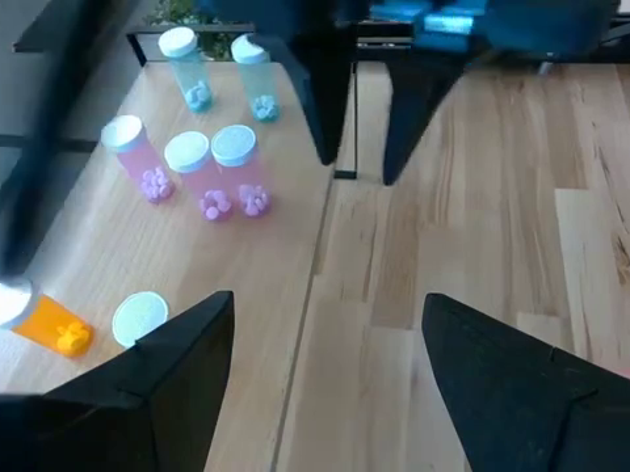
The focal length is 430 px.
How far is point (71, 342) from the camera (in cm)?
24.3
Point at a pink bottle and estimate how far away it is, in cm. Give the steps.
Pixel: (125, 139)
Edges: (114, 119), (159, 201)
Size in the image = √((159 − 114)² + (201 − 119)²) = 94 px
True size ≈ 6.2 cm
Depth = focal length × true size / size in the image = 430 × 6.2 / 94 = 28.4 cm
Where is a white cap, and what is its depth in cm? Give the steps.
Pixel: (142, 312)
Edges: (113, 334), (161, 298)
Size in the image = √((161 − 113)² + (334 − 298)²) = 60 px
True size ≈ 2.6 cm
Depth = focal length × true size / size in the image = 430 × 2.6 / 60 = 18.6 cm
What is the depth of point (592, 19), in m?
0.161
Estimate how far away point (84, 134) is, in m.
1.937
